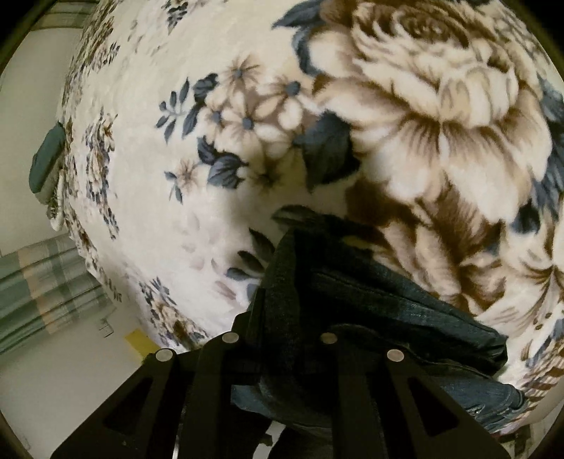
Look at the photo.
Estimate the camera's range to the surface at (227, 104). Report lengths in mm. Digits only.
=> 162
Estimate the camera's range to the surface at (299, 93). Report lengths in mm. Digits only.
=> 136
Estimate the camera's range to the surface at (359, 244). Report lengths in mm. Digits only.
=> 155
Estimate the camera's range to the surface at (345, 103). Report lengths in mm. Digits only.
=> 125
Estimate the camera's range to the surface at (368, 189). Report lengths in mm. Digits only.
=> 139
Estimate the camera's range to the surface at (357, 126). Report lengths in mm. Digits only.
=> 127
